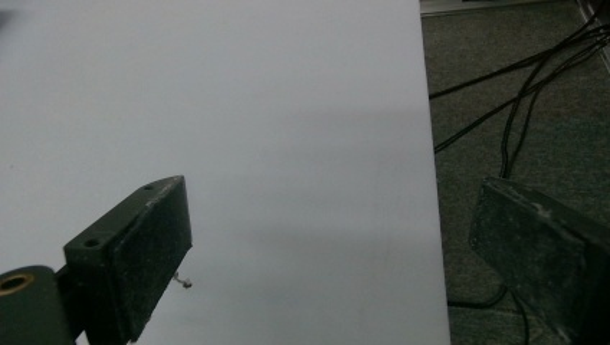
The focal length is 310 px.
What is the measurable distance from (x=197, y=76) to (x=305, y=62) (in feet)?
0.214

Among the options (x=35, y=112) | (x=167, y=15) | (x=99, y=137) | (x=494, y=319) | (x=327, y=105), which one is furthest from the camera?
(x=494, y=319)

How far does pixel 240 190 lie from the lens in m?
0.138

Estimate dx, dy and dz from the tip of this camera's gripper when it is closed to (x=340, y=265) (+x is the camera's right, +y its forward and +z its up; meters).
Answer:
(0.004, 0.001, -0.027)

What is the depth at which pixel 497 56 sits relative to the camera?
1.106 m

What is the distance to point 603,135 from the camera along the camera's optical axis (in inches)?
34.51

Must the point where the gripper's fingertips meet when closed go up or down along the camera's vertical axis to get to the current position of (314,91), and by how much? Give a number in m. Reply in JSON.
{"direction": "up", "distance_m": 0.048}

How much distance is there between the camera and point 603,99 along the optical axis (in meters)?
0.931

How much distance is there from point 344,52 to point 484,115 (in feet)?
3.288

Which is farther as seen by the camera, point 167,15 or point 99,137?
point 167,15

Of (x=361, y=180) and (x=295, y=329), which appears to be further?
(x=361, y=180)

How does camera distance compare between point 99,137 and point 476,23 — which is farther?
point 476,23

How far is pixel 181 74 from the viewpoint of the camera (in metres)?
0.190

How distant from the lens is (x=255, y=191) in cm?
13.6

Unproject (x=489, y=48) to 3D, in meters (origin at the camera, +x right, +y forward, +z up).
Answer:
(0.677, 1.134, 0.453)

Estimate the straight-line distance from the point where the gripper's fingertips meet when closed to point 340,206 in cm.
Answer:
1.5

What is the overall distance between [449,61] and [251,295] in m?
1.256

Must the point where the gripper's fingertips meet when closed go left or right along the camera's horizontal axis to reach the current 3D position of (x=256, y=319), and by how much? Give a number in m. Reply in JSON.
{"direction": "left", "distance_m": 0.026}

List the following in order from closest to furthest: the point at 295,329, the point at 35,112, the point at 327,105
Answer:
the point at 295,329
the point at 327,105
the point at 35,112

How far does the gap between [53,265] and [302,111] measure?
12.8 centimetres

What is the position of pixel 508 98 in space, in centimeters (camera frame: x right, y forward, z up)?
(66.3, 100.9, 24.0)

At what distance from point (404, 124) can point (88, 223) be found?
151 mm

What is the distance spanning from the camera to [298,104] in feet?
0.516

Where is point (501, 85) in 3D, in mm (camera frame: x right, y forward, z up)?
(660, 1041, 291)

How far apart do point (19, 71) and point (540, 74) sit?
1.297m

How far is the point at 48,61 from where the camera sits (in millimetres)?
234

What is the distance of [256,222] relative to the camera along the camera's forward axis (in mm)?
129
